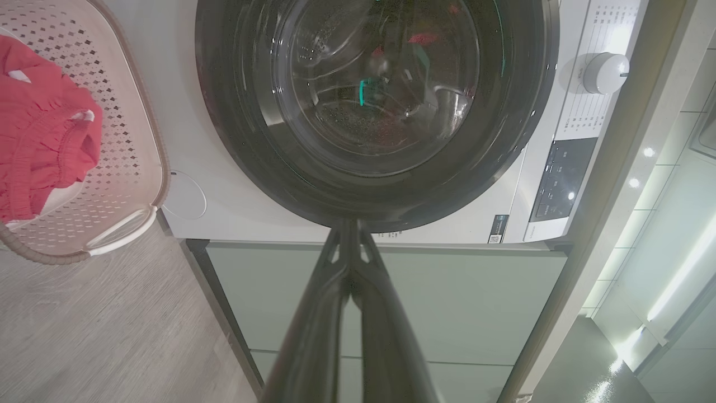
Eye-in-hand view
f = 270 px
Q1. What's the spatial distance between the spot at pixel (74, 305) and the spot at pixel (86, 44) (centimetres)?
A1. ~41.1 centimetres

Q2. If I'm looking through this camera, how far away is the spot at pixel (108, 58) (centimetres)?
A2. ~36.9 centimetres

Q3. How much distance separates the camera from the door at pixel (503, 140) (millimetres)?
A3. ~408 millimetres

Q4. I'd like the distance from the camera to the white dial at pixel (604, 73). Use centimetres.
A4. ~37.6 centimetres

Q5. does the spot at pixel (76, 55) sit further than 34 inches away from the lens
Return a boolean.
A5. False

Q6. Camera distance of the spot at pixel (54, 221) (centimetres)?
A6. ~36.6 centimetres

